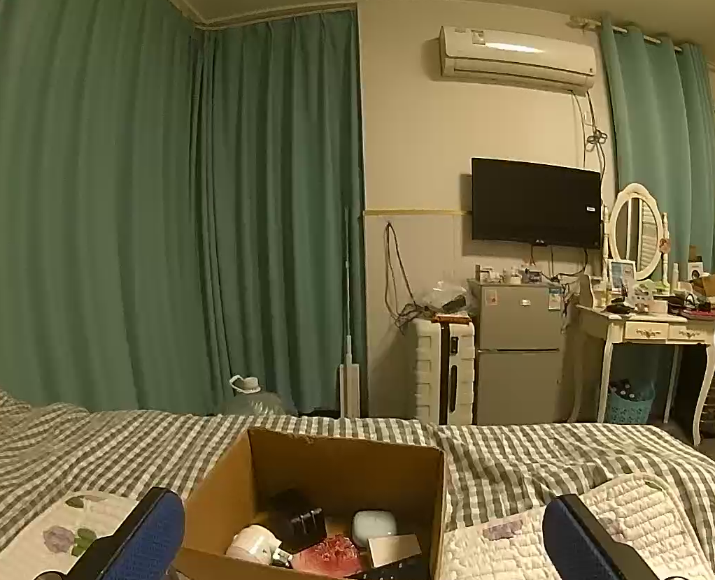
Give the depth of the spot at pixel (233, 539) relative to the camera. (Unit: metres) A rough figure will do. 0.36 m
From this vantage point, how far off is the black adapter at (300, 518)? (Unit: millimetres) 374 mm
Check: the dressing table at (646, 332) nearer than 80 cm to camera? no
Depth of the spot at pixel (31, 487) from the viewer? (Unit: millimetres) 396 mm
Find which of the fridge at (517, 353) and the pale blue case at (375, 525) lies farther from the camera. the fridge
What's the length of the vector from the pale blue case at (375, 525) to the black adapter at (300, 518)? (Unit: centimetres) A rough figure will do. 8 cm
